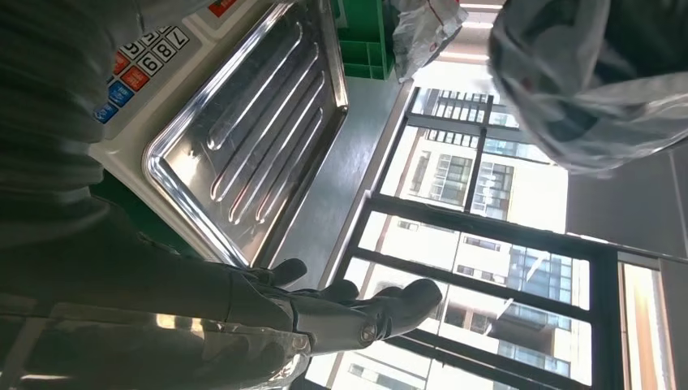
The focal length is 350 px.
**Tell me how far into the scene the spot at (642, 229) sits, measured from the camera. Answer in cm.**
Approximately 172.2 cm.

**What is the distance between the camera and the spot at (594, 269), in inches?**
Approximately 69.0 in.

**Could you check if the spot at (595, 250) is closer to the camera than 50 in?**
No.

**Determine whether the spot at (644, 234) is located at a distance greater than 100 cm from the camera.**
Yes.

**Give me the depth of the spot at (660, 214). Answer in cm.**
Approximately 173.4 cm.

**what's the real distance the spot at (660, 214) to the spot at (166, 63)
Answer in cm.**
Approximately 228.0 cm.

